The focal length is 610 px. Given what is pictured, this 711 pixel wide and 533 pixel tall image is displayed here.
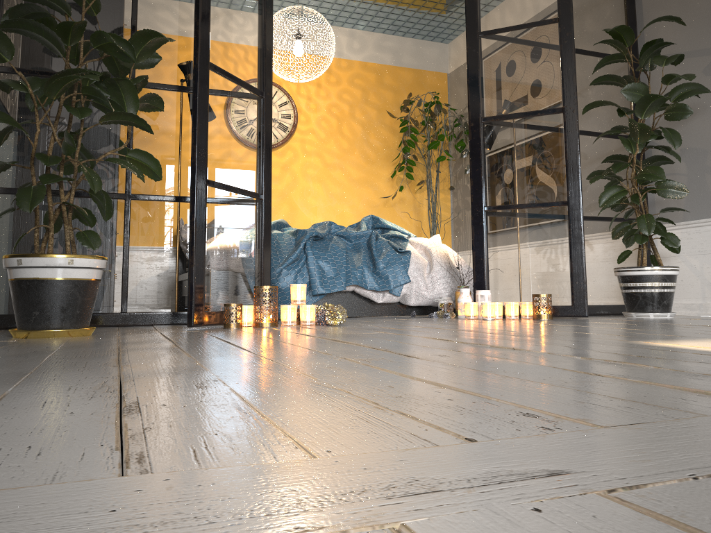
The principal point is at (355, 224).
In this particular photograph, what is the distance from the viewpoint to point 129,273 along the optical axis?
9.86ft

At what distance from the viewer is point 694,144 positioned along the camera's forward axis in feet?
12.9

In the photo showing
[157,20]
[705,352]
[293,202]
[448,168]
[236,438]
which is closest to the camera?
[236,438]

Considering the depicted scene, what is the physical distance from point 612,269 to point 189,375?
142 inches

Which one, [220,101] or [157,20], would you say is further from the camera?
[157,20]

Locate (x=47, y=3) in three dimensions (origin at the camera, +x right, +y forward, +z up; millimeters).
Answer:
(-1255, 2503, 900)

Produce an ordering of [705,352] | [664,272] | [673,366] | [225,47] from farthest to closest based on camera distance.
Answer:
[664,272], [225,47], [705,352], [673,366]

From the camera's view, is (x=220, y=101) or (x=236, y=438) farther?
(x=220, y=101)

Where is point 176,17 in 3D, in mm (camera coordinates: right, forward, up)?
(-940, 3228, 1091)

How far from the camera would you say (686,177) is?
3.97 meters

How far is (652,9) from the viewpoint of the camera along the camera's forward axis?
4.28 metres

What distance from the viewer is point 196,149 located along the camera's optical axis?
2726 millimetres

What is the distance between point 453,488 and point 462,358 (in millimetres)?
948

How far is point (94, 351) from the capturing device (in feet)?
5.32

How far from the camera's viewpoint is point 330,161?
20.7 ft

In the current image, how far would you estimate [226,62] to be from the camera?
9.82 feet

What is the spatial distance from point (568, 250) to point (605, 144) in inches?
42.6

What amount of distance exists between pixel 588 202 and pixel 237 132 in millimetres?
2386

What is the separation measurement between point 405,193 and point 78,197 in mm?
4072

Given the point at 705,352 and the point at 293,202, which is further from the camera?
the point at 293,202

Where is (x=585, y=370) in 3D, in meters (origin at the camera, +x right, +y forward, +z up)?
(0.43, 1.14, -0.27)

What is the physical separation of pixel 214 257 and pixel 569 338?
1.60 metres

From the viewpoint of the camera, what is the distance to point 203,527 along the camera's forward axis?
0.37m
